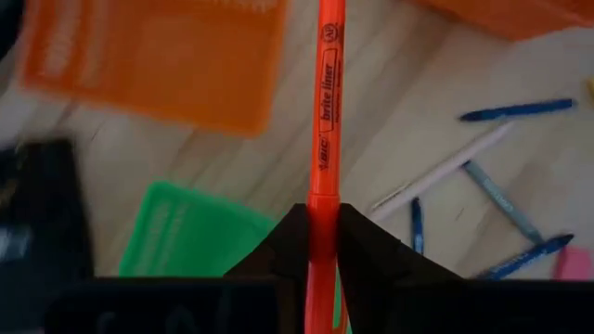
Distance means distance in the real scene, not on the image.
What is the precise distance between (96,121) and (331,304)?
0.763 ft

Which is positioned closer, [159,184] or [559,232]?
[159,184]

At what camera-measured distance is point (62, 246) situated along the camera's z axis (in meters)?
0.222

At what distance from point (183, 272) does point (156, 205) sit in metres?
0.075

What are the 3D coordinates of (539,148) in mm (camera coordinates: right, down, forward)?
(194, -17, 239)

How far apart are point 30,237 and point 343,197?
23.6cm

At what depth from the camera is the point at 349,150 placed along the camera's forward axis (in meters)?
0.237

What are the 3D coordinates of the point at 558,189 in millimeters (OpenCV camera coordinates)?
(209, 16, 239)

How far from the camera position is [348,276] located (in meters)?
0.085

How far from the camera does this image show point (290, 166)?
236mm

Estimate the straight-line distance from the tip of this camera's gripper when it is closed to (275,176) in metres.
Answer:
0.131

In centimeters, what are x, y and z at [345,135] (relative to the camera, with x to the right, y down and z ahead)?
(3.7, -2.7, 23.7)

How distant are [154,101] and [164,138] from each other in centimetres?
3.0

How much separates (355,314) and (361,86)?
19.1 centimetres

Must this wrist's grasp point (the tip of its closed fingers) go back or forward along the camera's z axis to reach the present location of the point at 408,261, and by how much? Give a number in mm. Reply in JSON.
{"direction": "back", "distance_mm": 44}

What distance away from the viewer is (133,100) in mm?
231

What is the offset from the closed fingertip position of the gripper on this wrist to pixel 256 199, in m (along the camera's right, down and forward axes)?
(-0.043, 0.005, 0.126)

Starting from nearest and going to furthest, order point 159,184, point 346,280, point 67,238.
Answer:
point 346,280 → point 159,184 → point 67,238

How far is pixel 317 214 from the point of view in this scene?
97 mm

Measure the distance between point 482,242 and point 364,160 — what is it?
115mm

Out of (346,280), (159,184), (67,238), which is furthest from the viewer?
(67,238)

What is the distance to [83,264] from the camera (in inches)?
8.87

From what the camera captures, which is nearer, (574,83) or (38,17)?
(38,17)

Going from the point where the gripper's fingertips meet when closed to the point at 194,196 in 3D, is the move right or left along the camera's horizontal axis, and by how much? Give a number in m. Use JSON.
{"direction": "left", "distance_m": 0.075}

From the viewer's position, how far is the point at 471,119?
0.236 m

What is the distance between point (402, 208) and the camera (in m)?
0.238

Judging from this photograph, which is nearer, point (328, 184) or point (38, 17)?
point (328, 184)
